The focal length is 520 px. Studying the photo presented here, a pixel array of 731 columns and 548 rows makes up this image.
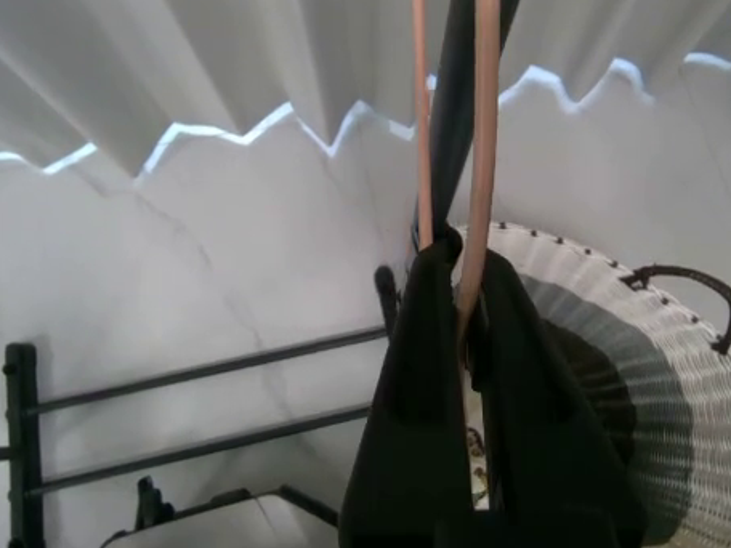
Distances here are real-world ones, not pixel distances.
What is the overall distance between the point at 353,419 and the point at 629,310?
1.813ft

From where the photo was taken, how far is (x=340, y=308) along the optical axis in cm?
107.6

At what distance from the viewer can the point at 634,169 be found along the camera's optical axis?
1138 mm

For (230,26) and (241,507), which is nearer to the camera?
(241,507)

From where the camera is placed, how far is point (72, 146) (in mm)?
1141

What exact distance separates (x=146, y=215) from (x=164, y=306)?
0.668 ft

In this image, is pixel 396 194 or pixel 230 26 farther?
pixel 396 194

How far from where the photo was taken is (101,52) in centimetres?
91.1

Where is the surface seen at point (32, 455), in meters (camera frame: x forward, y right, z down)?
(1.002, -0.608, 0.335)

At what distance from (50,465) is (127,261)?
407 millimetres

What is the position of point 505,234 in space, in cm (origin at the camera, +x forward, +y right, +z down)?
(65.7, 18.1, -5.1)

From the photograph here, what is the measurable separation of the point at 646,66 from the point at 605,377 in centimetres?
74.0

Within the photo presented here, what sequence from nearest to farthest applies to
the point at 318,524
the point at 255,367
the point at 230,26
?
the point at 318,524 → the point at 230,26 → the point at 255,367

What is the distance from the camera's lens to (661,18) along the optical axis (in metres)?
0.967

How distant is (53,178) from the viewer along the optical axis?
1.162 m

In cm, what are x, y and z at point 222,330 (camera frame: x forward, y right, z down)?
(107.4, -28.5, 11.4)

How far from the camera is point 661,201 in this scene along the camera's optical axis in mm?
1118

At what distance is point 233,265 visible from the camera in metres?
1.108

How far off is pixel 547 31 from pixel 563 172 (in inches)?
11.89

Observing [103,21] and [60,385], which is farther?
[60,385]

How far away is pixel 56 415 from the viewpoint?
103.7 centimetres

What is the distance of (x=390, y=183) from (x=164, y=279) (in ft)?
1.682

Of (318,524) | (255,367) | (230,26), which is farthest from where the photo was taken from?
(255,367)
